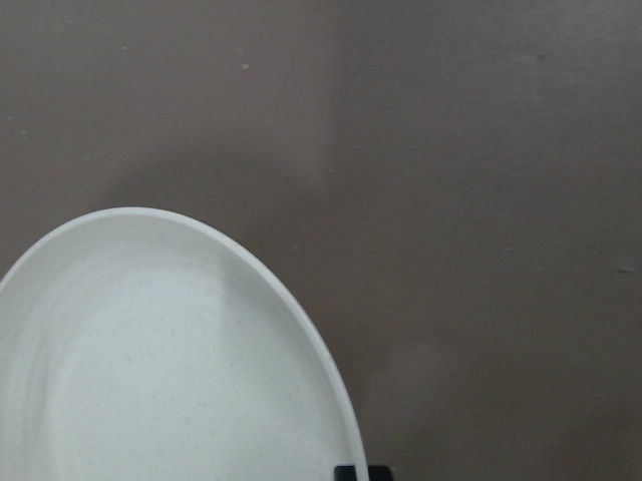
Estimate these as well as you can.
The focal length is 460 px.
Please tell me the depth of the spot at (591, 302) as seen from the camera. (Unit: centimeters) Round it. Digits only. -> 20
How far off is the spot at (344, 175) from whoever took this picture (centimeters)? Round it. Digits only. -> 23
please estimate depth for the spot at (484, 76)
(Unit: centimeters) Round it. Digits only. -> 21
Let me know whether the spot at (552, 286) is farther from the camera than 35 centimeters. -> no
